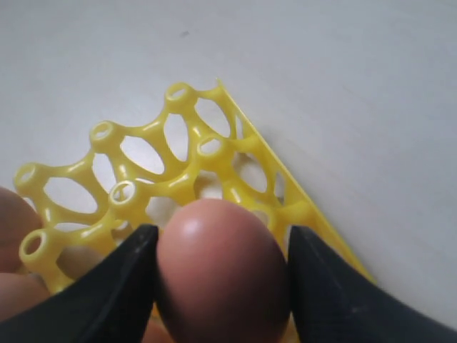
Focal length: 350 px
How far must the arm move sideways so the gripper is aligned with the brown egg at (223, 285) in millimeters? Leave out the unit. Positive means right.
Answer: -1
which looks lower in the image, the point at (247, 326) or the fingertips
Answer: the point at (247, 326)
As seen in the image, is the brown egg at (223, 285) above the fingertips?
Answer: no
